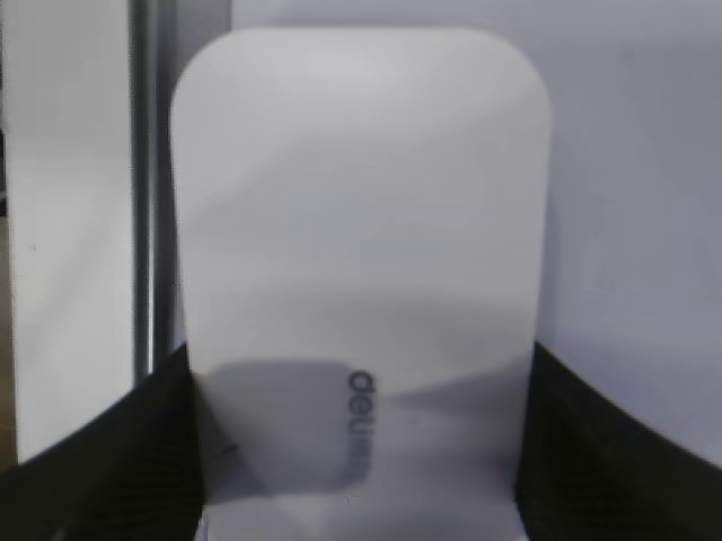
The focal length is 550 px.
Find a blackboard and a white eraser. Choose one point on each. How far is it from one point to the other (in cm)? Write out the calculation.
Blackboard: at (632, 169), depth ≈ 13.1 cm
White eraser: at (361, 203), depth ≈ 8.9 cm
Offset across the image ≈ 6.4 cm
Depth offset = 13.1 − 8.9 = 4.2 cm
Distance = √(offset across the image² + depth offset²) = √(6.4² + 4.2²) = 7.7 cm
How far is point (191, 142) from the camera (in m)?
0.086
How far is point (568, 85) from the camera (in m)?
0.124
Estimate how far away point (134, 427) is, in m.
0.081
